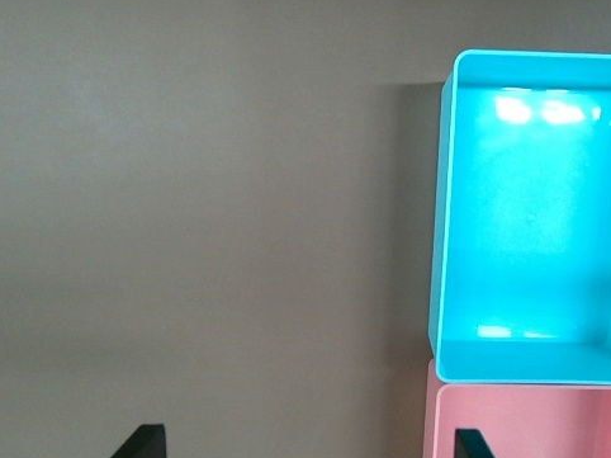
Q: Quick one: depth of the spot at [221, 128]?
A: It's about 56.6 centimetres away.
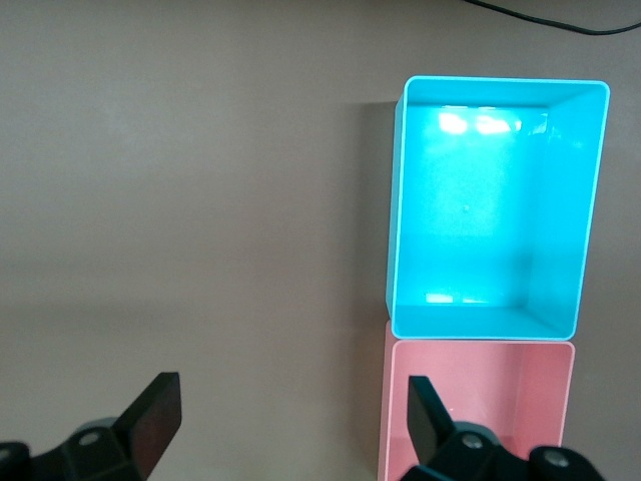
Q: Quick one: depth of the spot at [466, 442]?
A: It's about 10.3 centimetres away.
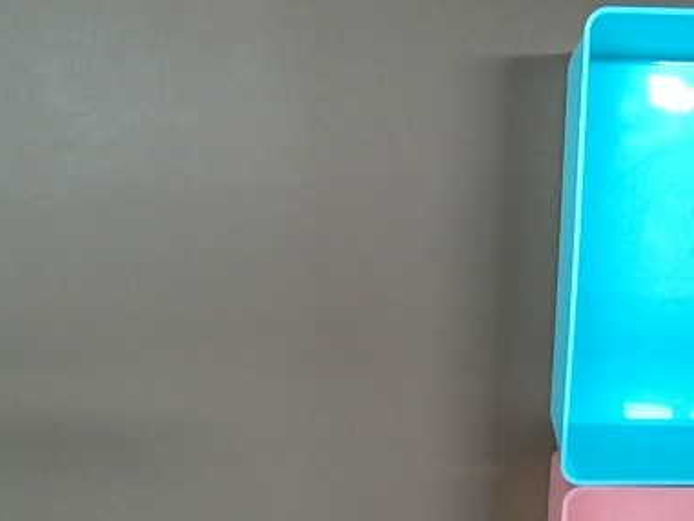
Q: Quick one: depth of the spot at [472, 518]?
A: It's about 58.5 centimetres away.
